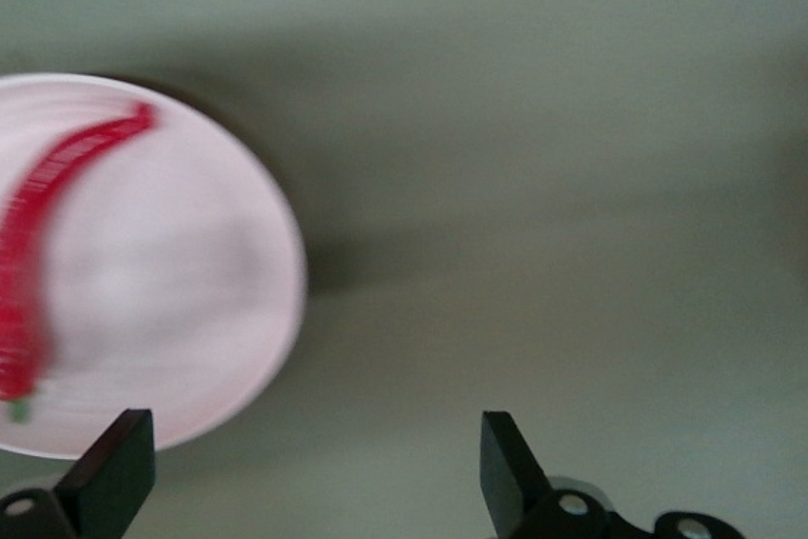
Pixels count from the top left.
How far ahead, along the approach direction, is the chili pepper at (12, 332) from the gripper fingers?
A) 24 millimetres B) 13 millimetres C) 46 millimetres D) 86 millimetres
D)
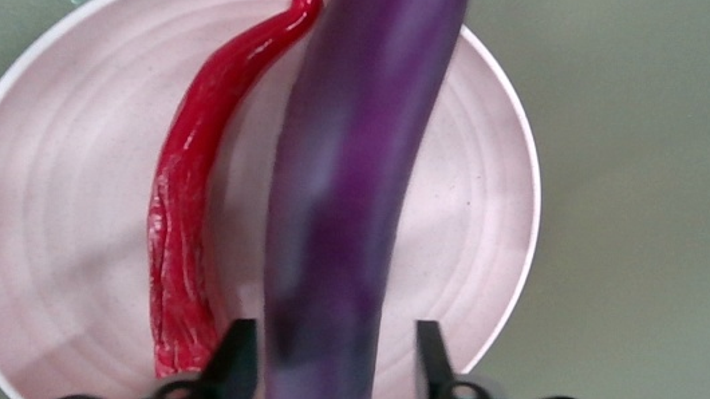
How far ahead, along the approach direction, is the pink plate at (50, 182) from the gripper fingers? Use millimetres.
9 millimetres
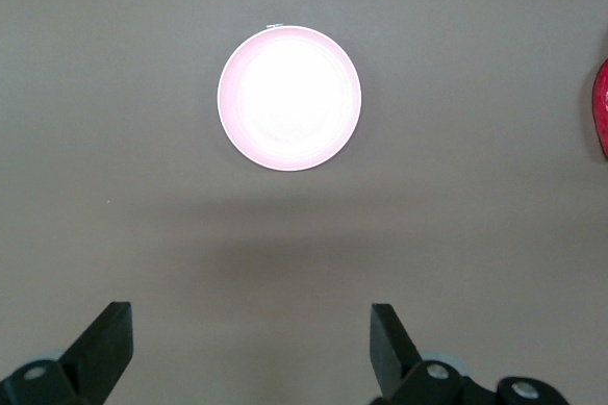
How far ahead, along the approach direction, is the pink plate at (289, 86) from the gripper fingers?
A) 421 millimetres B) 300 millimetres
A)
